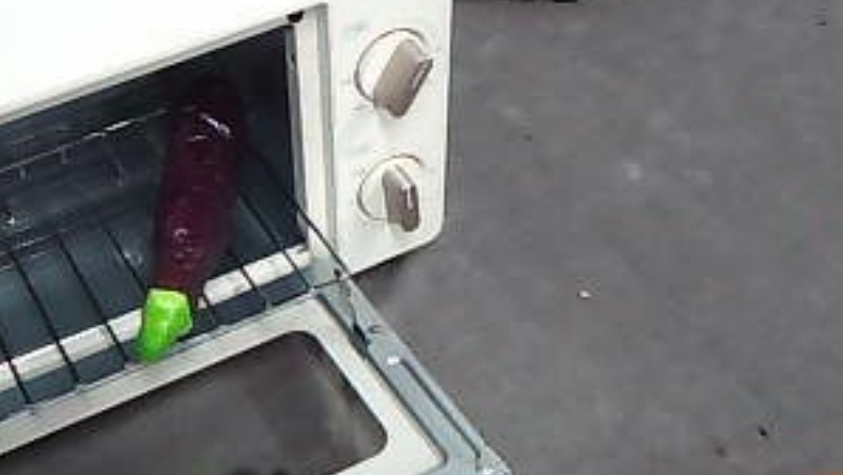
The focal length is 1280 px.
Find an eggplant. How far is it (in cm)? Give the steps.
Location: (196, 199)
Endpoints: (157, 214), (230, 227)
Apparent size = sqrt((230 - 157)^2 + (227 - 214)^2) = 74 px
True size: about 3.5 cm
Depth = focal length * true size / apparent size = 1280 * 3.5 / 74 = 60.5 cm
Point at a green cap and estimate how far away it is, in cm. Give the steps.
Location: (165, 309)
Endpoints: (158, 360), (172, 291)
Apparent size = sqrt((172 - 158)^2 + (360 - 291)^2) = 70 px
True size: about 3.2 cm
Depth = focal length * true size / apparent size = 1280 * 3.2 / 70 = 58.5 cm
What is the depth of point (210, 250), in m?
0.589
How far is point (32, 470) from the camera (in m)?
0.627
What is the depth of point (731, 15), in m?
0.843
